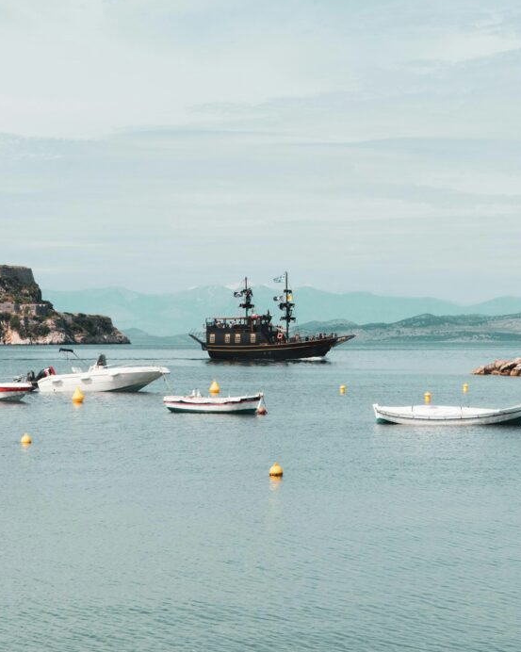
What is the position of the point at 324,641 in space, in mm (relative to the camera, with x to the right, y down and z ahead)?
(1517, 7429, 24979)

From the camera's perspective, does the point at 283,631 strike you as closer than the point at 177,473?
Yes

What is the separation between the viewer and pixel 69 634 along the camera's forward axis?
25707 millimetres

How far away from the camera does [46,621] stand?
2680 cm

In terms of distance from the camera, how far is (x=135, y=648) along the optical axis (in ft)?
80.7

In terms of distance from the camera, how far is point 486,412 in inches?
2938

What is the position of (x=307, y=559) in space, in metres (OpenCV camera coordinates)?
(1.50, 7.39, 33.44)

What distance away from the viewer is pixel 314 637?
25.2 meters

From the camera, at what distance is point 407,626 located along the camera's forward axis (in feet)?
85.5

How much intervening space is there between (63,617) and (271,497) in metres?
19.6

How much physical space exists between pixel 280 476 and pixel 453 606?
24.6 metres

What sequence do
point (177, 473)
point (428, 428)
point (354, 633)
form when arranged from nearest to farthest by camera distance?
point (354, 633) < point (177, 473) < point (428, 428)

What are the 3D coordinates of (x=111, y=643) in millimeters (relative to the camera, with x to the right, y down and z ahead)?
(-3496, 7470, 24985)

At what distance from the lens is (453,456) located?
198 ft

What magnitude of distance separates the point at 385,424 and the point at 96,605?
53.3m

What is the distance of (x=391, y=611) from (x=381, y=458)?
32951mm

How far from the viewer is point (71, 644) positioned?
24.9 meters

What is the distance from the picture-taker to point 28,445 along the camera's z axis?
6568cm

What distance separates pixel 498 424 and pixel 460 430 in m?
3.72

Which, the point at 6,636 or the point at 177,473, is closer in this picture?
the point at 6,636

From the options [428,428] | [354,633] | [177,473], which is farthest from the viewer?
[428,428]

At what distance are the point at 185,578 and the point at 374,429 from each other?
4793 cm
